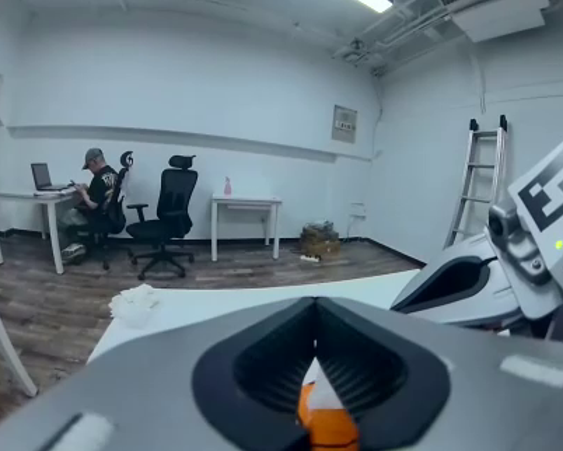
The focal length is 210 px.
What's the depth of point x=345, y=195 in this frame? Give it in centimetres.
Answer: Its depth is about 292.9 centimetres.
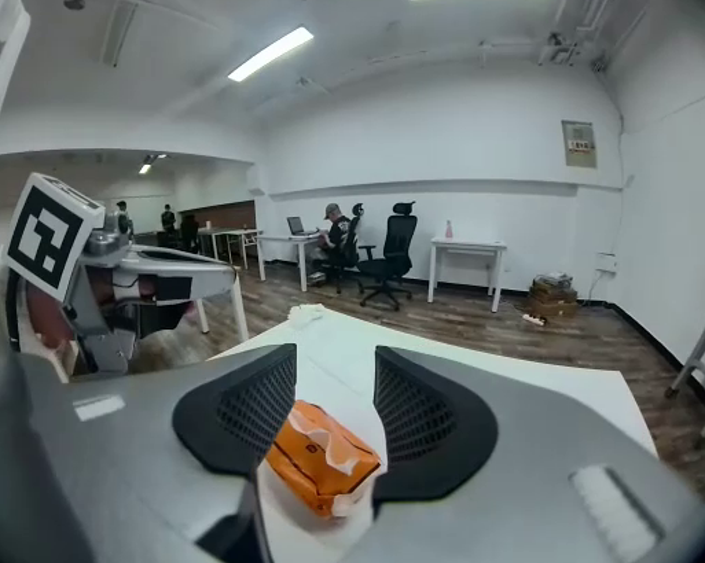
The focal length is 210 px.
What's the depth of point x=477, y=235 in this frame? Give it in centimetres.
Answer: Its depth is about 214.2 centimetres.
